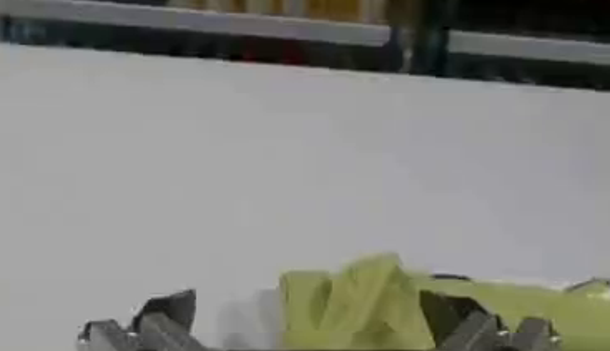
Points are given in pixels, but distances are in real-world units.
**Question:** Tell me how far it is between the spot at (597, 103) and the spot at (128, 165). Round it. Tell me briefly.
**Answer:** That's roughly 47 cm.

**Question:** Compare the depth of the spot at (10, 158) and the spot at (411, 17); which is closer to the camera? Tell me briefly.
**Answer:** That would be the spot at (10, 158).

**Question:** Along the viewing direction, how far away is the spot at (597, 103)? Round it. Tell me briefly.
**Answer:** It's 57 cm away.

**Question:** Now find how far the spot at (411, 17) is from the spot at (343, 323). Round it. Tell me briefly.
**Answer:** Around 84 cm, point to point.

